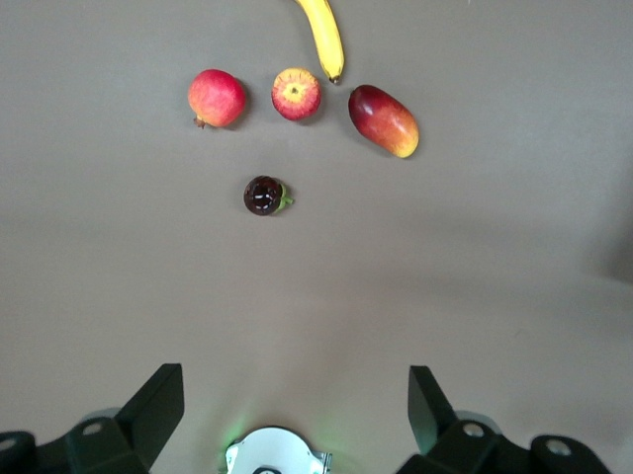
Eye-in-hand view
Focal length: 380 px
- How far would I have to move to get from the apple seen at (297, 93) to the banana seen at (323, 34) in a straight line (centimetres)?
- 9.3 cm.
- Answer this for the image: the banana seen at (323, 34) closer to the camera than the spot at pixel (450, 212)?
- Yep.
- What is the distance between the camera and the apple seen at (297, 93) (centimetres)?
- 52.6 cm.
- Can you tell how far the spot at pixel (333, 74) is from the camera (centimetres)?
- 55.3 cm.
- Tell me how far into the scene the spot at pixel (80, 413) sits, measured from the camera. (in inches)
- 29.8 in.
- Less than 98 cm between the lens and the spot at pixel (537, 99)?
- Yep.
